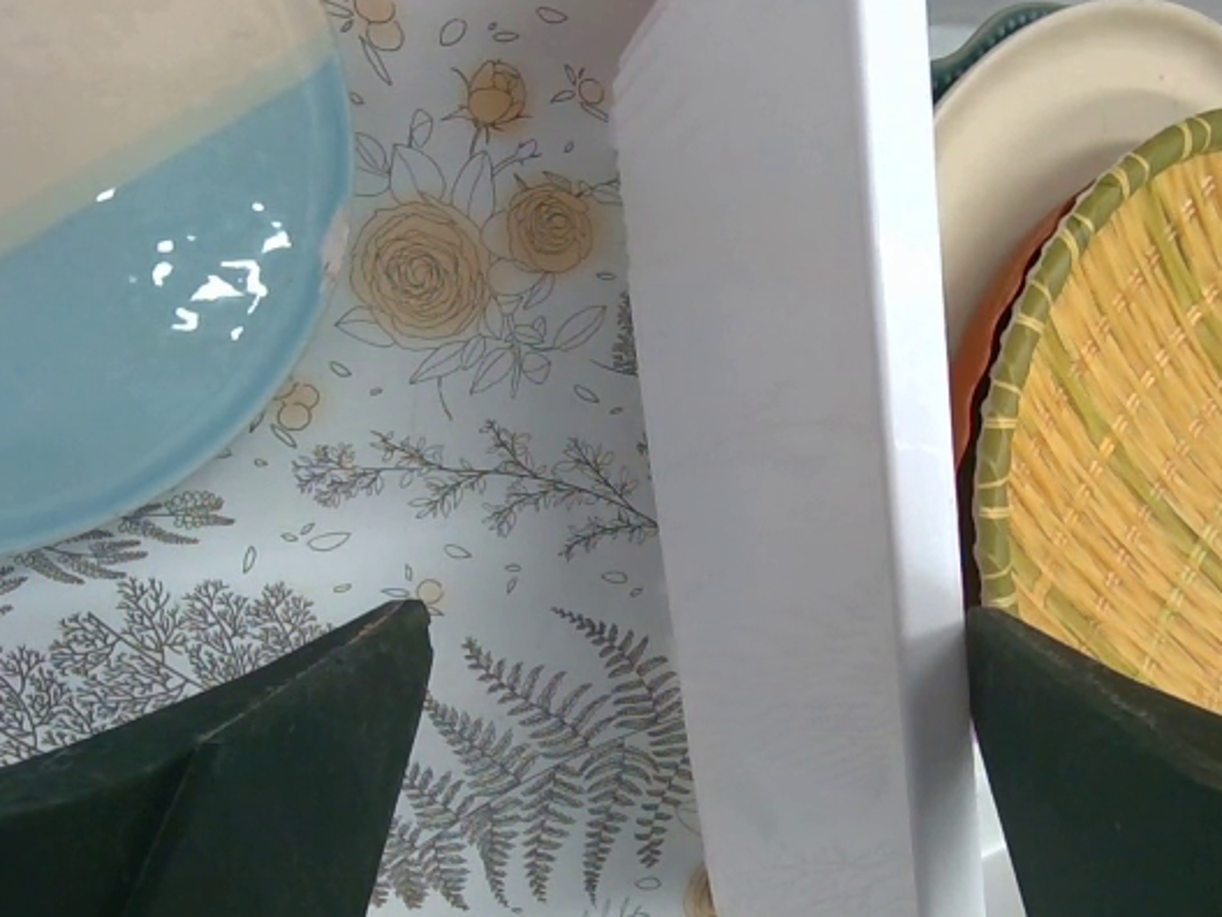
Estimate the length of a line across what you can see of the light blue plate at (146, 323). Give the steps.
True span ≈ 6.5 cm
Opposite edges: (88, 199), (236, 431)
Span in the image = sqrt((236 - 88)^2 + (431 - 199)^2) = 275 px
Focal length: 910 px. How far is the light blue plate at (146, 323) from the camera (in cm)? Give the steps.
Distance from the camera = focal length * true span / span in the image = 910 * 6.5 / 275 = 21.5 cm
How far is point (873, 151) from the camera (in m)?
0.12
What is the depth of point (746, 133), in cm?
16.4
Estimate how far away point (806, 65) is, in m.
0.14
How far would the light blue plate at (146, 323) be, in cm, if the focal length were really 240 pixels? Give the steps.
Distance from the camera = focal length * true span / span in the image = 240 * 6.5 / 275 = 5.7 cm
